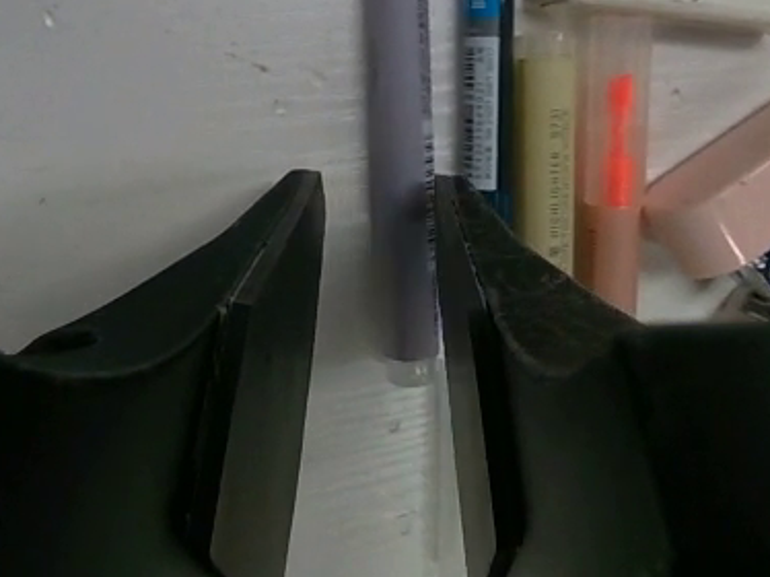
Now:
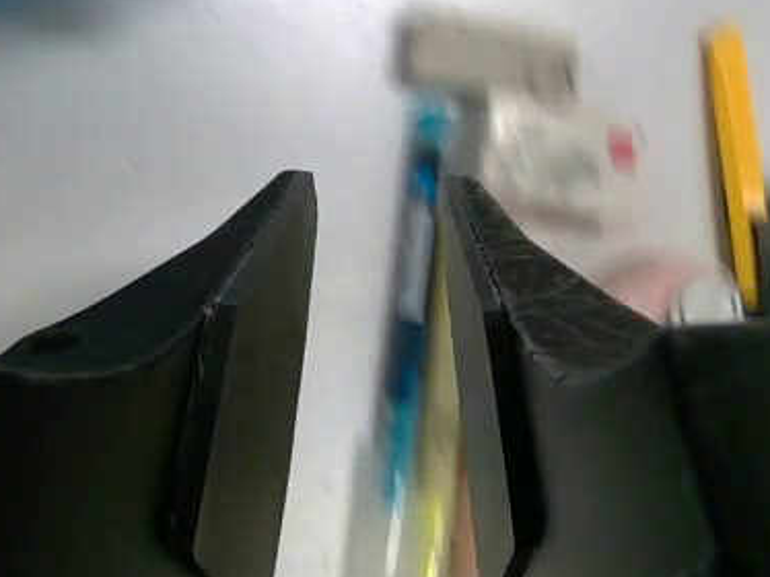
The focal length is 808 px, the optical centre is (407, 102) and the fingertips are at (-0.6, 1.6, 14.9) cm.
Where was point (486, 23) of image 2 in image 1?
out of view
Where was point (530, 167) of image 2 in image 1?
out of view
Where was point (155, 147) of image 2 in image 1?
out of view
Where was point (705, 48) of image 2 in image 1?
out of view
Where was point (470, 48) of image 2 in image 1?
out of view
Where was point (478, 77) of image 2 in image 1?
out of view
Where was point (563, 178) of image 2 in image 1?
out of view
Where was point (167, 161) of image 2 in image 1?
[101, 7]
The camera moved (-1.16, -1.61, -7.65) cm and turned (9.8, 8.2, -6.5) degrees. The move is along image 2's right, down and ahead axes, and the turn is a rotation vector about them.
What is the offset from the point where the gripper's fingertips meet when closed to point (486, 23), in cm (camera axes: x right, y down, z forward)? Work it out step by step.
In image 1: out of view, so can't triangulate
Depth ≈ 24.1 cm
Right of the camera = (x - centre x) · depth / focal length = (486 - 407) · 24.1 / 808 = 2.4 cm
Down from the camera = (y - centre y) · depth / focal length = (23 - 102) · 24.1 / 808 = -2.4 cm
Offset = (right, down, depth) - fingertips = (2.4, -2.4, 24.1) - (-0.6, 1.6, 14.9) = (3.0, -4.0, 9.2) cm
Between the fingers? no
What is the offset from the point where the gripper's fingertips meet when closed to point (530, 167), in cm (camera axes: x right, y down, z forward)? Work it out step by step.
In image 1: out of view, so can't triangulate
Depth ≈ 23.4 cm
Right of the camera = (x - centre x) · depth / focal length = (530 - 407) · 23.4 / 808 = 3.6 cm
Down from the camera = (y - centre y) · depth / focal length = (167 - 102) · 23.4 / 808 = 1.9 cm
Offset = (right, down, depth) - fingertips = (3.6, 1.9, 23.4) - (-0.6, 1.6, 14.9) = (4.2, 0.3, 8.5) cm
Between the fingers? no
